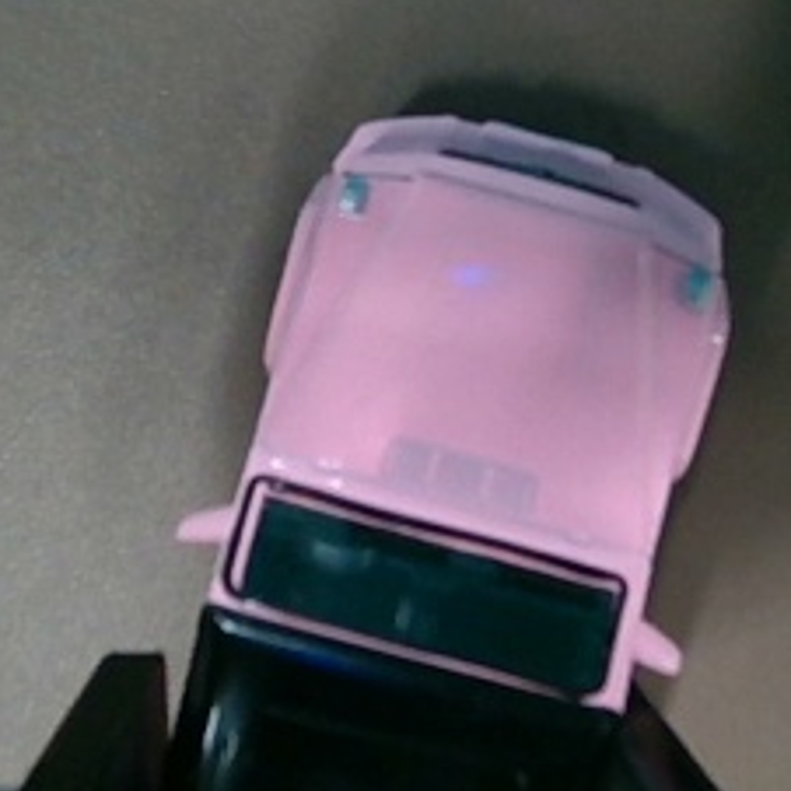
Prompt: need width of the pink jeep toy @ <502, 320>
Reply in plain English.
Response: I'd put it at 4.7 centimetres.

